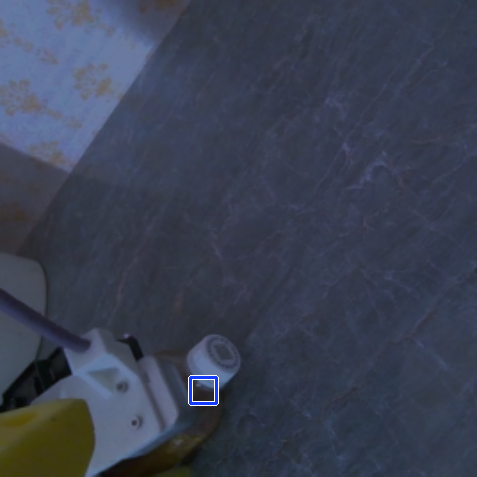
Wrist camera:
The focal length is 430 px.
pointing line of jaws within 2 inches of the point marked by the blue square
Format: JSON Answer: {"value": false}
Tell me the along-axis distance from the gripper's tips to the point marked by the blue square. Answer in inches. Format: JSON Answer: {"value_in": 5.4}
